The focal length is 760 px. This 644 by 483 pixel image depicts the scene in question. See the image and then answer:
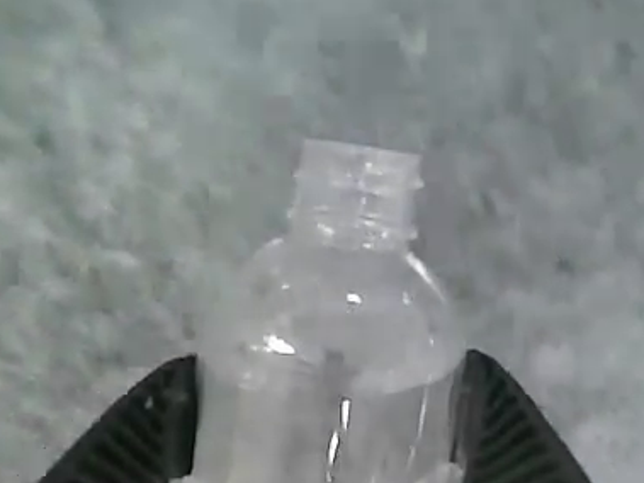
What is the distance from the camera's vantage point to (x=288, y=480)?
13.9 centimetres

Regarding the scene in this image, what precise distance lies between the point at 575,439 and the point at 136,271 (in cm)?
9.5

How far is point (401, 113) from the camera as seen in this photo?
0.14 metres

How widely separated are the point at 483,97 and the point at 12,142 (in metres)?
0.08

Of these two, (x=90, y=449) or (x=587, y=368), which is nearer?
(x=90, y=449)

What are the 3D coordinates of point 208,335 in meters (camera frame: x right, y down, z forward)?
(-0.020, 0.017, 0.136)

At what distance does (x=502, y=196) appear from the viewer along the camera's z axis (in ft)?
0.47

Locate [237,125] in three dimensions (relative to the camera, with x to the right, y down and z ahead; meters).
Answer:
(-0.015, -0.020, 0.135)

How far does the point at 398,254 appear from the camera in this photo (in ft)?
0.44

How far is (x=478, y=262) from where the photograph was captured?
0.14 metres

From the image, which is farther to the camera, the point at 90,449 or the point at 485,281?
the point at 485,281

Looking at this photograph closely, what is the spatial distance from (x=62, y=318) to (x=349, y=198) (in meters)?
0.06

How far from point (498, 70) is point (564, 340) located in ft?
0.18

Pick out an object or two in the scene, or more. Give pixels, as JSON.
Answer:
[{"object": "clear bottle", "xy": [332, 363]}]

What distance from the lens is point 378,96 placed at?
5.37 inches

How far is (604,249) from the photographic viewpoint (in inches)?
5.82

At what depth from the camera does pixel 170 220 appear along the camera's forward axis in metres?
0.14
